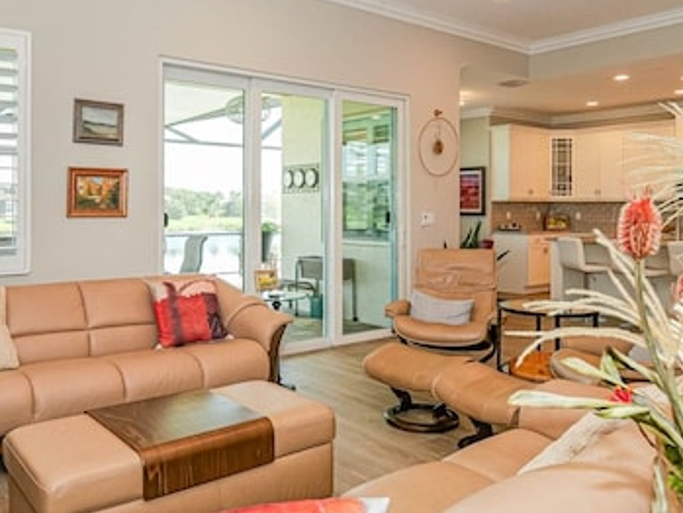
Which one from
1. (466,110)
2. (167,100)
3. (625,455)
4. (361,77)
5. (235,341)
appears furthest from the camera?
(466,110)

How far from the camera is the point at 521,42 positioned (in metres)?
6.93

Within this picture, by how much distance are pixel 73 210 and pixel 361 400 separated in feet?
7.57

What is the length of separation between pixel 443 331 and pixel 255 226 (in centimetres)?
181

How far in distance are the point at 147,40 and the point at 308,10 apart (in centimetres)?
150

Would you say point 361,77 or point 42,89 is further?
point 361,77

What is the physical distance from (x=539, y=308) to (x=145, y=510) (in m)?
1.76

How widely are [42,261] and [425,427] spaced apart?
104 inches

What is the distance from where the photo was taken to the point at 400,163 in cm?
603

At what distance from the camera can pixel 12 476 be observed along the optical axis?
2.23 metres

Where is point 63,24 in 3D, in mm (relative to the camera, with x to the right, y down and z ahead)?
(-1843, -1537, 4014)

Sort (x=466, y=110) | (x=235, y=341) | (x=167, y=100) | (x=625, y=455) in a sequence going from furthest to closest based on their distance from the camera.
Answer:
1. (x=466, y=110)
2. (x=167, y=100)
3. (x=235, y=341)
4. (x=625, y=455)

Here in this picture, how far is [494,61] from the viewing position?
6722mm

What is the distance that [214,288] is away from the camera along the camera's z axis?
13.4 ft

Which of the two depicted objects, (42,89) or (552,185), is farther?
(552,185)

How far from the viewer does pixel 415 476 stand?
201 cm

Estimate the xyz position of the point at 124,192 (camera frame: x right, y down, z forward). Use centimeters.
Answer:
(-153, -45, 434)

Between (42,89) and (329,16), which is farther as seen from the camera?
(329,16)

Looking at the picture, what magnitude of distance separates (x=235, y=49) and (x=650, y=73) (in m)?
4.69

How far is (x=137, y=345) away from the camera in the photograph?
3763 millimetres

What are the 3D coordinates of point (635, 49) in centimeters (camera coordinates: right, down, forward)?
(290, -206, 624)

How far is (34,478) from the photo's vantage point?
203cm

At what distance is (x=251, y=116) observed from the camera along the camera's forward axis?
5.09 metres
